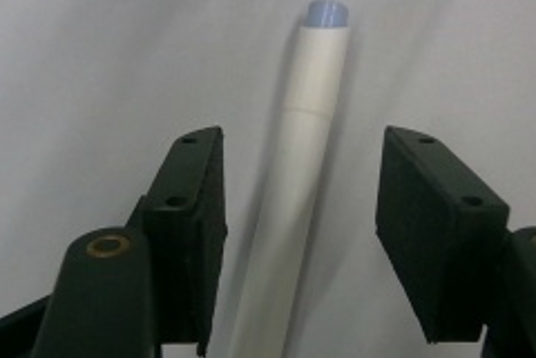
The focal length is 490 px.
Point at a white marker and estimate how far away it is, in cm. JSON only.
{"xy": [289, 211], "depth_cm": 11.8}
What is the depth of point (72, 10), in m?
0.13
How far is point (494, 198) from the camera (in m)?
0.08
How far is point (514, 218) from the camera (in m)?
0.13
